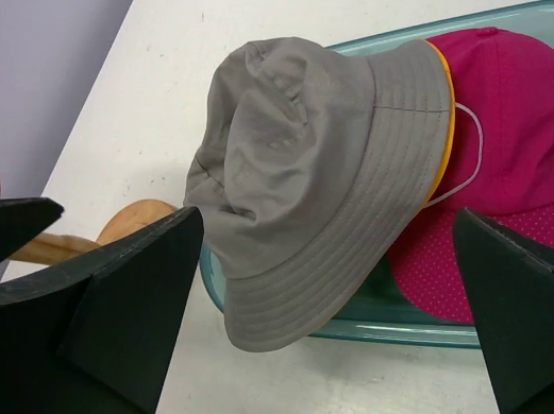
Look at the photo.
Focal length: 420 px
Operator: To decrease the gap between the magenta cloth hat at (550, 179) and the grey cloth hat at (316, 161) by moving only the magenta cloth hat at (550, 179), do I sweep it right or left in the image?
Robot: left
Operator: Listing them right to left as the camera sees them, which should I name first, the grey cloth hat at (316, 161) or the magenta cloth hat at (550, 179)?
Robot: the magenta cloth hat
